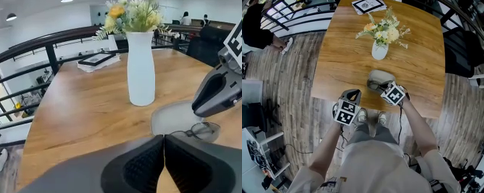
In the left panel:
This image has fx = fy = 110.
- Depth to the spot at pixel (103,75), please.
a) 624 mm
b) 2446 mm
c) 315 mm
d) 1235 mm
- a)
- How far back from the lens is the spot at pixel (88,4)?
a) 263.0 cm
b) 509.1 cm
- b)
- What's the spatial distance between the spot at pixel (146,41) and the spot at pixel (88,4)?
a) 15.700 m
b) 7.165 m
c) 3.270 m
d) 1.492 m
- b)
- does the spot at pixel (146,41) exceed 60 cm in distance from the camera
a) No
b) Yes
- a)
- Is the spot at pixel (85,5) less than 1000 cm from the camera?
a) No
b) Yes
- b)
